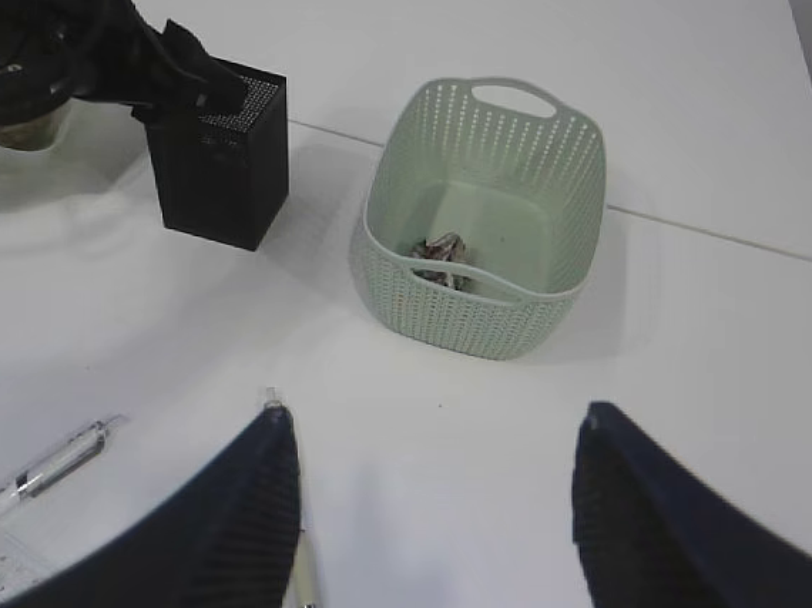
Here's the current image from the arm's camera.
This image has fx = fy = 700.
Are my fingertips within 670 mm of the white pen @ (305, 590)? (Y/N)
Answer:
Y.
